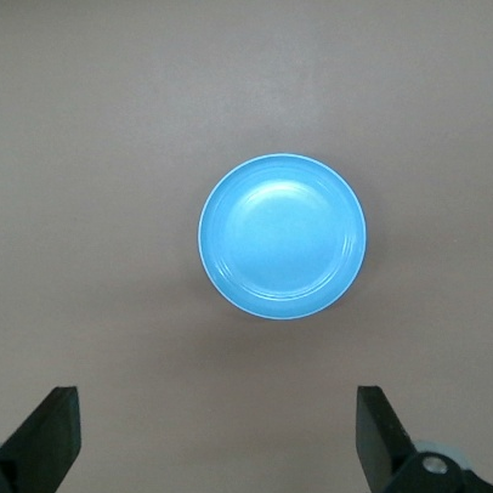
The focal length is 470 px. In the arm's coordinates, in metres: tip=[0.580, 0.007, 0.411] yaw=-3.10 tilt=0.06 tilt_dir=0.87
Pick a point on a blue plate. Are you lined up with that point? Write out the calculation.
Blue plate: at (282, 222)
Going straight down, the gripper lands at: (254, 225)
Error right in the picture ≈ 0.033 m
Error up in the picture ≈ 0.004 m
Picture right, in the arm's axes = (cos(yaw), sin(yaw)) = (cos(-3.10), sin(-3.10)) = (-0.999, -0.042)
Picture up, in the arm's axes = (-sin(yaw), cos(yaw)) = (0.042, -0.999)
Move = error right * picture right + error up * picture up = 0.033 * (-0.999, -0.042) + 0.004 * (0.042, -0.999) = (-0.033, -0.005) m
Goal = tip + move = (0.580, 0.007) + (-0.033, -0.005) = (0.547, 0.002) m
Length of the move = sqrt((-0.033)^2 + (-0.005)^2) = 0.033 m
Lined up (within 0.02 m)? 0.033 >= 0.02, so no
